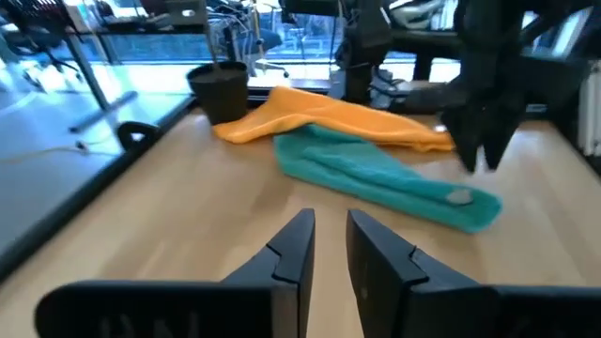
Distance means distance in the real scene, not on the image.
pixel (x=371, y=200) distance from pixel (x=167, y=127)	44.1cm
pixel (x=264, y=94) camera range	68.9cm
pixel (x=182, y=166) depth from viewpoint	51.4cm
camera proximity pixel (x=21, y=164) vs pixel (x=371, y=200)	pixel (x=371, y=200)
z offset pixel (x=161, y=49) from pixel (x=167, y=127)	278.5cm
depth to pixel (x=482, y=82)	31.6cm
